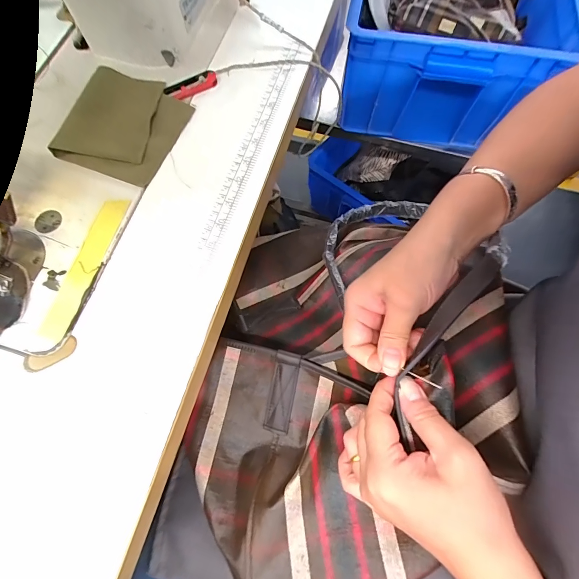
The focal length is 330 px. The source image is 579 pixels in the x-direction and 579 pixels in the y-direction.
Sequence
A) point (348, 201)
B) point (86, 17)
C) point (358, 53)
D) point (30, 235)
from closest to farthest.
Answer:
point (30, 235), point (86, 17), point (358, 53), point (348, 201)

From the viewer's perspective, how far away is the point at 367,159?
786mm

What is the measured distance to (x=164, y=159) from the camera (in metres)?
0.338

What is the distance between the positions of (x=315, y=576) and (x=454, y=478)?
162mm

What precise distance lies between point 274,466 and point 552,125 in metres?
0.383

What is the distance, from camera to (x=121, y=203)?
1.043 feet

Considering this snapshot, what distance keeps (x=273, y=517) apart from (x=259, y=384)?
115mm

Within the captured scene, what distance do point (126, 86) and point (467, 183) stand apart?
1.156 feet

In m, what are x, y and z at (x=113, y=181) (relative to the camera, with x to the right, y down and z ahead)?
(-0.173, -0.107, 0.325)

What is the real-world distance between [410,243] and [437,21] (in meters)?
0.487

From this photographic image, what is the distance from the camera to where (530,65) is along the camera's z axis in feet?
1.588

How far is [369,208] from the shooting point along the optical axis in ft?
1.355

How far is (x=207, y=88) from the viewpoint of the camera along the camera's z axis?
36.2 centimetres

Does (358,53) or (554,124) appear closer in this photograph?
(554,124)

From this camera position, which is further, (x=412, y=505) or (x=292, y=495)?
(x=292, y=495)

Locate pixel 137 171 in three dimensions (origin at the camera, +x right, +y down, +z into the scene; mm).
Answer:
(-151, -118, 329)

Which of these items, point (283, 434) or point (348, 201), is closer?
point (283, 434)

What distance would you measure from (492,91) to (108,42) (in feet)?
1.809

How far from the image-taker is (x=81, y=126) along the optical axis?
331mm

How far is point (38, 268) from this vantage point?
29.8cm

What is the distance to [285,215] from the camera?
1.822 feet

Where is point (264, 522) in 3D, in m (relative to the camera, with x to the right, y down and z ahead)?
(-0.021, 0.197, 0.280)

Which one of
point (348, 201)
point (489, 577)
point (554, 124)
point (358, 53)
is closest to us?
point (489, 577)
